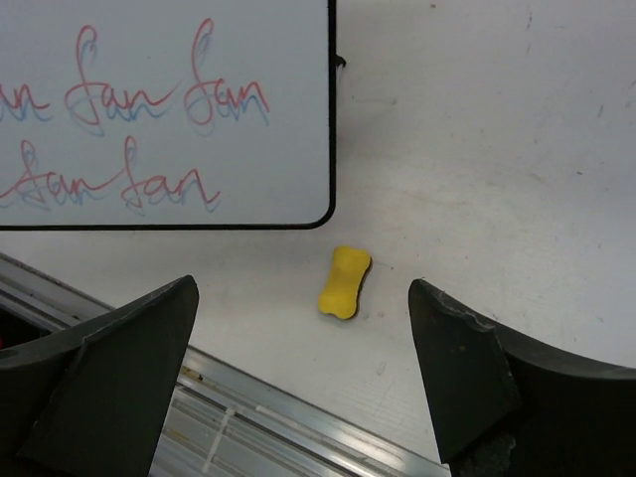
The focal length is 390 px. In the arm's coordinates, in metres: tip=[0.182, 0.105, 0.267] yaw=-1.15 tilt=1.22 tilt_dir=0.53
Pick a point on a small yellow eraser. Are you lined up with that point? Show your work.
Small yellow eraser: pixel (345, 281)
Where the gripper would land if lowered vertically: (388, 339)
Error right in the picture ~ -0.037 m
Error up in the picture ~ 0.056 m
Picture right, in the arm's axes = (cos(yaw), sin(yaw)) = (cos(-1.15), sin(-1.15)) = (0.408, -0.913)
Picture up, in the arm's axes = (-sin(yaw), cos(yaw)) = (0.913, 0.408)
Move = error right * picture right + error up * picture up = -0.037 * (0.408, -0.913) + 0.056 * (0.913, 0.408) = (0.036, 0.057) m
New position = tip + move = (0.182, 0.105) + (0.036, 0.057) = (0.218, 0.162) m
Length of the move = sqrt(0.036**2 + 0.057**2) = 0.067 m
Lined up (within 0.02 m)? 0.067 >= 0.02, so no
